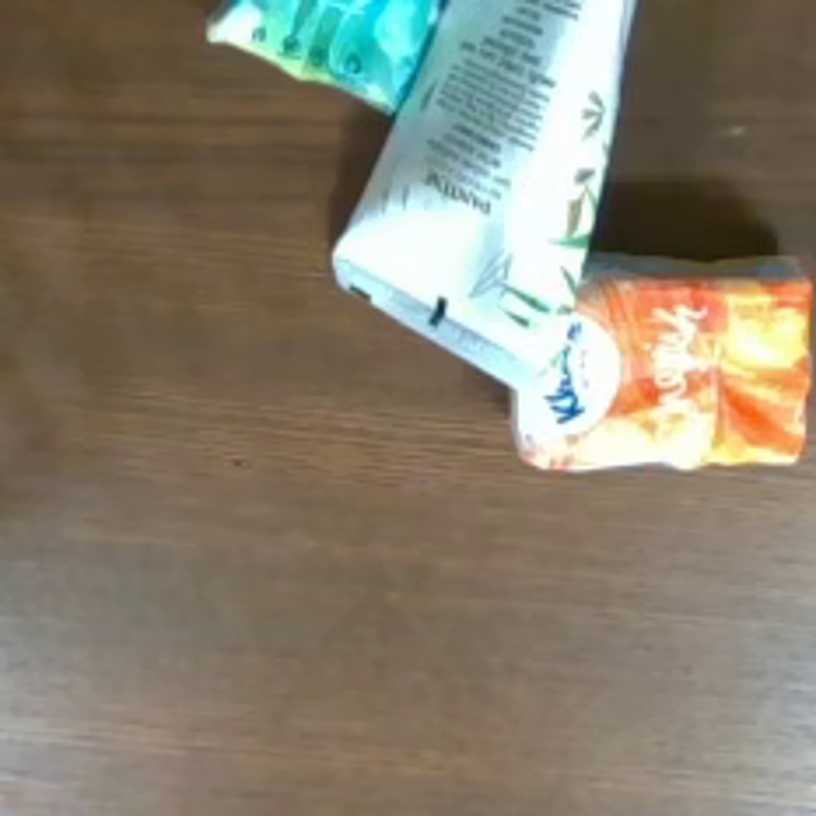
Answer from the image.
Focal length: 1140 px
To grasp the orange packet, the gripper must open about 0.064 m.
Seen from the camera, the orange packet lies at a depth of 0.292 m.
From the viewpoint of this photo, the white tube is 0.280 m away.
